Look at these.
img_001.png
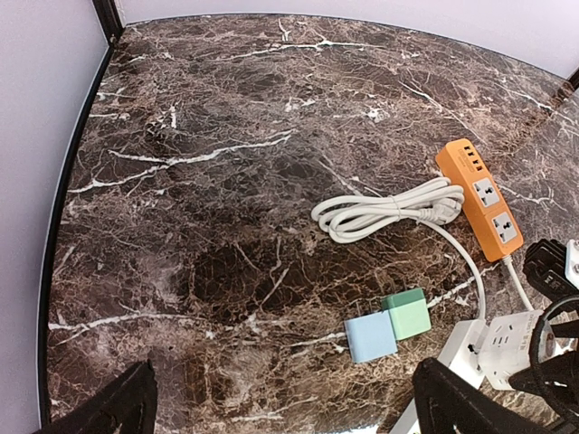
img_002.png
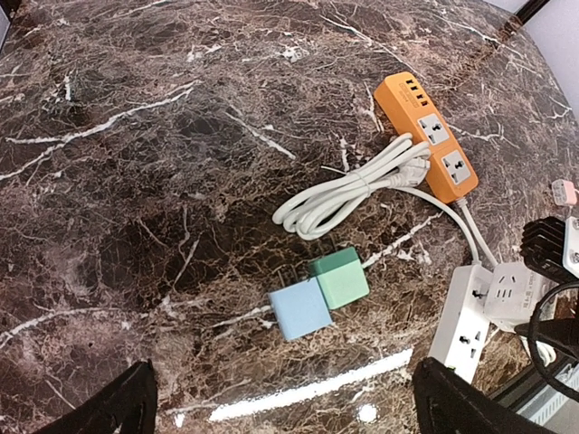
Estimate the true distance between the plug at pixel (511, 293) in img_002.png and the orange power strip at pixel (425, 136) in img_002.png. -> My estimate is 186 mm.
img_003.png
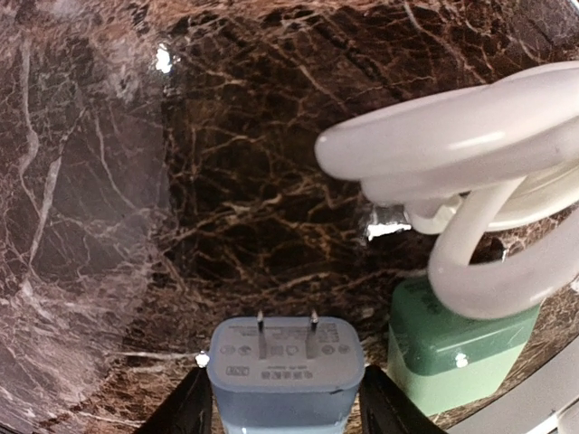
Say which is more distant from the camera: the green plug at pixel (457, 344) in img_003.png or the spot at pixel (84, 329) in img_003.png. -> The spot at pixel (84, 329) in img_003.png is the farther one.
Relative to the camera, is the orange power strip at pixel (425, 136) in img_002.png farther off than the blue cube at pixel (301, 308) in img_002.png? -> yes
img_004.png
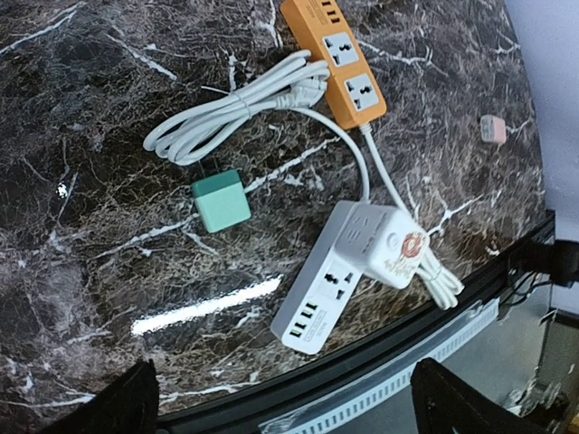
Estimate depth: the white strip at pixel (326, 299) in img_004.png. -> The white strip at pixel (326, 299) in img_004.png sits about 292 mm away.
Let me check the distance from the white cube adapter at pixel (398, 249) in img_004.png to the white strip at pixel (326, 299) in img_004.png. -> Just about 90 mm.
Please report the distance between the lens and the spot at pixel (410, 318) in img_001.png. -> The depth is 269 mm.
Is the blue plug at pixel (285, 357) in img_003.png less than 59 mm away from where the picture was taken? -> no
